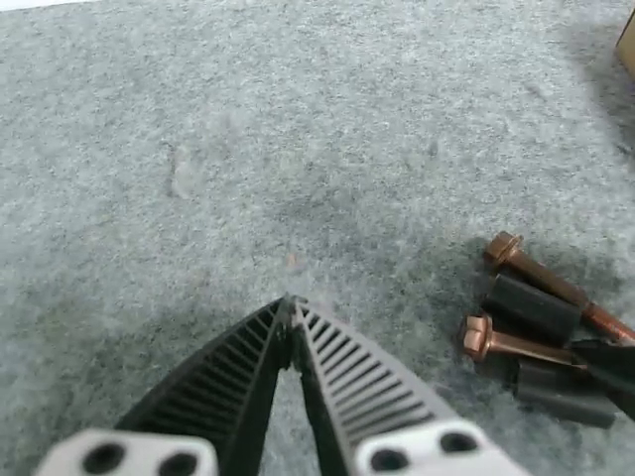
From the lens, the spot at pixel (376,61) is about 29.6 cm away.
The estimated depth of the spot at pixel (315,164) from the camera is 25.0 cm.
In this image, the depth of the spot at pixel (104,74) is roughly 31.5 cm.
